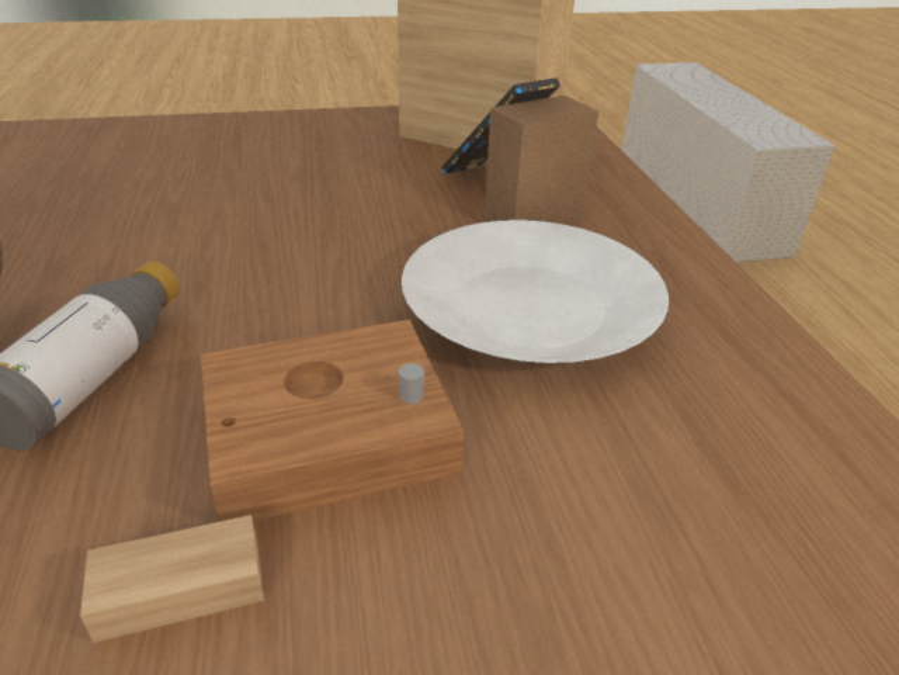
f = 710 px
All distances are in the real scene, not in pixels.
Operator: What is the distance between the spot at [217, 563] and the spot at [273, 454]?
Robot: Roughly 58 millimeters
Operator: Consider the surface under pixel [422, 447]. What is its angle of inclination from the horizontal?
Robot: Roughly 89°
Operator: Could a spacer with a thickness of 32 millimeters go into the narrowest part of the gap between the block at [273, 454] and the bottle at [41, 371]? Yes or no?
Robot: Yes
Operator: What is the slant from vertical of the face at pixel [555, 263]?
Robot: Roughly 69°
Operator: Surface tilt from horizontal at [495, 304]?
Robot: Roughly 0°
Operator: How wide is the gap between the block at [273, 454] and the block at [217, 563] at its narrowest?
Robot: Roughly 13 millimeters
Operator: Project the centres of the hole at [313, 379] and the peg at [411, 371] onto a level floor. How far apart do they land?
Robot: Roughly 57 millimeters
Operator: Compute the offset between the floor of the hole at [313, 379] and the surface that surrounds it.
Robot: Roughly 9 millimeters
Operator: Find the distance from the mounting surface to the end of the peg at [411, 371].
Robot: Roughly 17 millimeters
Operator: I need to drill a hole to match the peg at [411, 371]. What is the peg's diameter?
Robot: Roughly 13 millimeters
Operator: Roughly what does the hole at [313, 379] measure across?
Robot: Roughly 33 millimeters
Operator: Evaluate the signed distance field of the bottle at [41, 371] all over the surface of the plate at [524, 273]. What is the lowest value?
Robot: Roughly 153 millimeters
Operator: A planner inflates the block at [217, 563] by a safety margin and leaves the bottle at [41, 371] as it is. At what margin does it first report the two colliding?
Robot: Roughly 94 millimeters
